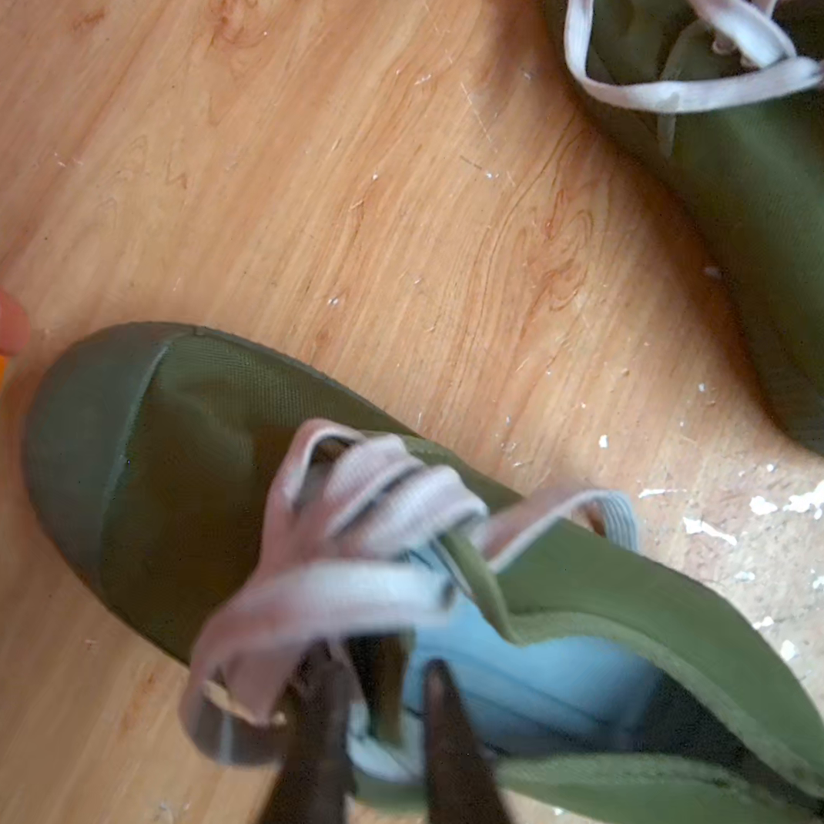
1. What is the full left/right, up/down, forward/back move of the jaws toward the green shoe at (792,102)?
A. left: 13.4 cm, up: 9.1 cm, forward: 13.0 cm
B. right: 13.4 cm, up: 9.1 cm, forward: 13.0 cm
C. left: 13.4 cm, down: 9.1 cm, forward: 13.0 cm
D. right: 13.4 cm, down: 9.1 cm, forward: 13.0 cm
B
